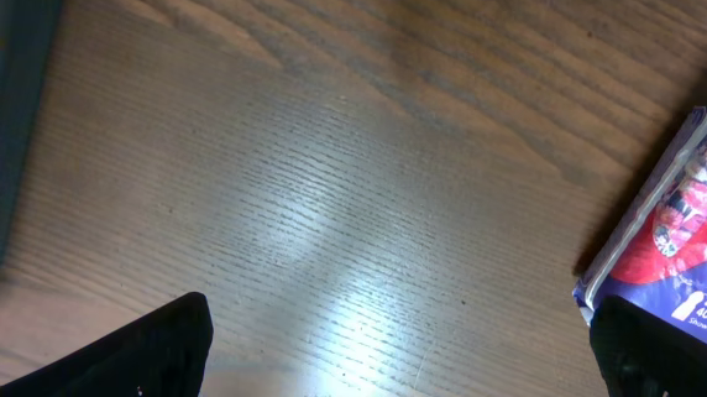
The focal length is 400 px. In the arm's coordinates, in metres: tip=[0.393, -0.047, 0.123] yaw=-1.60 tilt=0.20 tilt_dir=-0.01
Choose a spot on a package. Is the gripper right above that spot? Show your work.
Package: pixel (694, 260)
Where the gripper would land: (397, 174)
Offset right in the picture: about 0.133 m
Offset up in the picture: about -0.023 m
Picture right, in the arm's axes = (cos(yaw), sin(yaw)) = (cos(-1.60), sin(-1.60)) = (-0.029, -1.000)
Picture up, in the arm's axes = (-sin(yaw), cos(yaw)) = (1.000, -0.029)
Move = offset right * picture right + offset up * picture up = 0.133 * (-0.029, -1.000) + (-0.023) * (1.000, -0.029) = (-0.027, -0.132) m
Goal = tip + move = (0.393, -0.047) + (-0.027, -0.132) = (0.366, -0.179) m
Distance to move = sqrt((-0.027)^2 + (-0.132)^2) = 0.135 m
Lined up (within 0.02 m)? 0.135 >= 0.02, so no
